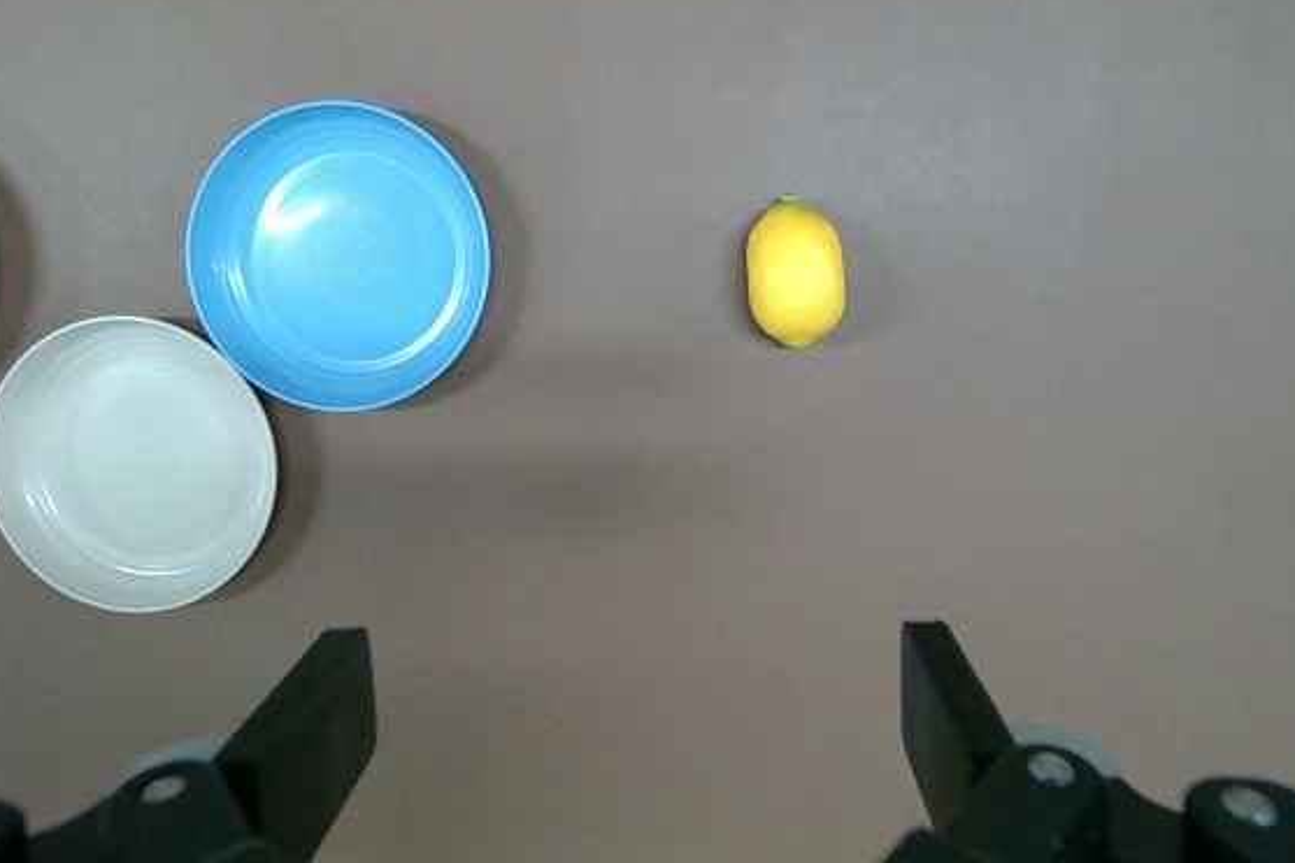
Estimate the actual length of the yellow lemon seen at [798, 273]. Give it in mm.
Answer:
My estimate is 89 millimetres.
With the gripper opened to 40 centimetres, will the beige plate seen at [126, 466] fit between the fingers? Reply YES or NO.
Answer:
YES
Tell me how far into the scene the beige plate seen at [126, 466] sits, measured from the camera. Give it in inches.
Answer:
It's 23 inches away.
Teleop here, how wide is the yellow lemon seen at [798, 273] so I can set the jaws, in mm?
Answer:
About 59 millimetres, judging by the image.
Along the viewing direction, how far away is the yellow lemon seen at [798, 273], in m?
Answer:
Roughly 0.52 metres from the viewpoint.
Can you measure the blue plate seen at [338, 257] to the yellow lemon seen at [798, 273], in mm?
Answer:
Best guess: 297 millimetres.
